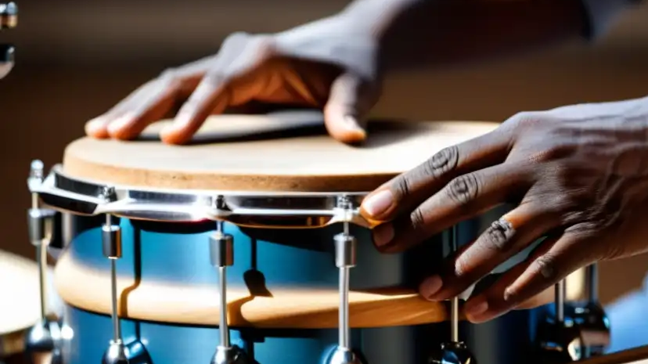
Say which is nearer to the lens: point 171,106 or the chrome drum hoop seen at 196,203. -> the chrome drum hoop seen at 196,203
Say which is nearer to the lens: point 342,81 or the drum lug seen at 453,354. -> the drum lug seen at 453,354
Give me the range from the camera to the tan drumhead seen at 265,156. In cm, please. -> 114.3 cm
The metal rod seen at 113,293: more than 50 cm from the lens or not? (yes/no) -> yes
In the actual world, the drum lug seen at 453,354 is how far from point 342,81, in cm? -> 28.2 cm
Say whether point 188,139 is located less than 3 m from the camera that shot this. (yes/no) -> yes
